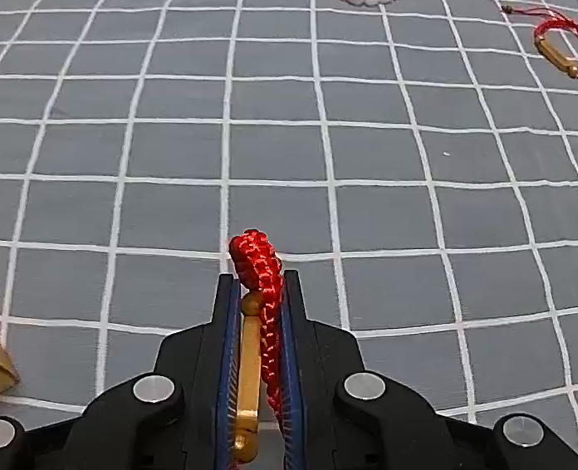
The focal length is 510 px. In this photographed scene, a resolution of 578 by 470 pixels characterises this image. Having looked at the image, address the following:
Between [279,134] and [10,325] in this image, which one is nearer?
[10,325]

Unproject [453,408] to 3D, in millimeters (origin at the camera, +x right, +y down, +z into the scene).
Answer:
(66, 71, 190)

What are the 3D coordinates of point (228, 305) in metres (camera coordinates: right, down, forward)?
(-0.013, 0.015, 0.109)

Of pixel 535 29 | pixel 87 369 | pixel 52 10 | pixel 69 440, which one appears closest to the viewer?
pixel 69 440

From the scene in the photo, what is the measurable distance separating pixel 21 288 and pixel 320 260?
0.439 ft

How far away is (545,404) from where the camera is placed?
0.627ft

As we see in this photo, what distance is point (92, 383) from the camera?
0.187 m

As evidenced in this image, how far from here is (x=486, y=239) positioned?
0.232 metres

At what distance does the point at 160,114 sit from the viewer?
10.09 inches

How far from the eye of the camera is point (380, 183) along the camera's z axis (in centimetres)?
24.4

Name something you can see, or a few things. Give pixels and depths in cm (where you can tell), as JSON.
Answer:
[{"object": "red braided bracelet", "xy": [257, 398]}, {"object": "grey checked bedspread", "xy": [175, 90], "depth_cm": 26.8}]

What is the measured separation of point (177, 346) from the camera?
96 millimetres

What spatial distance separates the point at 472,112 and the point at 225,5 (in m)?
0.177

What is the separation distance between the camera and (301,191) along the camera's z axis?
0.781 ft

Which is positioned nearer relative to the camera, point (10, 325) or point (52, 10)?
point (10, 325)

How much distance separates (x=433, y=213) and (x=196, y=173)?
4.51 inches

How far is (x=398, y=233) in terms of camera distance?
230mm

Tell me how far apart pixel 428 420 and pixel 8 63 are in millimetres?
311
